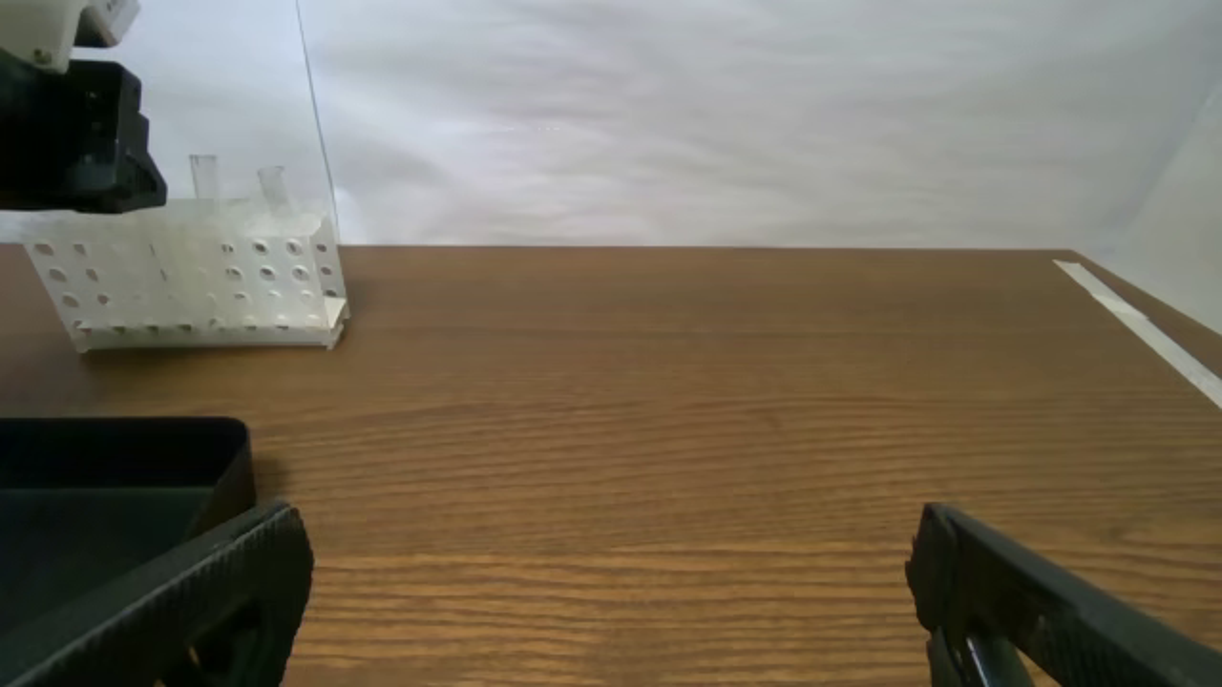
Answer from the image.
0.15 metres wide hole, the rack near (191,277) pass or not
Yes
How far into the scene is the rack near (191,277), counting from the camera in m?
0.418
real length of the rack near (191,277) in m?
0.193
